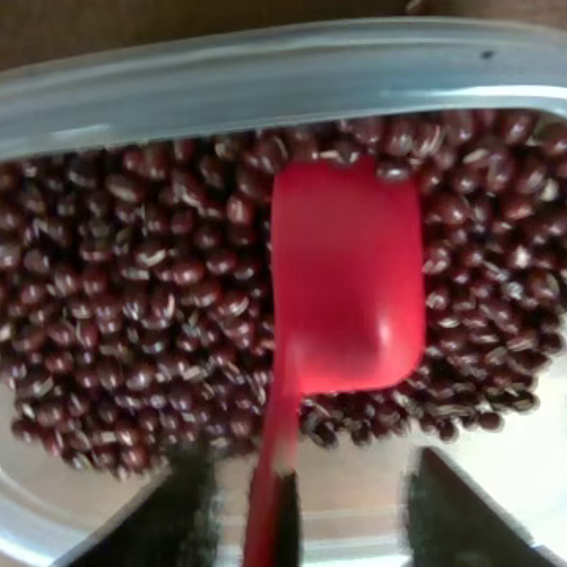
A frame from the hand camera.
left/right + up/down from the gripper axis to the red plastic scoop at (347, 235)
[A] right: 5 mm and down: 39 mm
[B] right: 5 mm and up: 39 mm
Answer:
[B] right: 5 mm and up: 39 mm
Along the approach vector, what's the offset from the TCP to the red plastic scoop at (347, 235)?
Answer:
20 mm
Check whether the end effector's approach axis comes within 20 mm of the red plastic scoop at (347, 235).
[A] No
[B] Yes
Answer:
[A] No
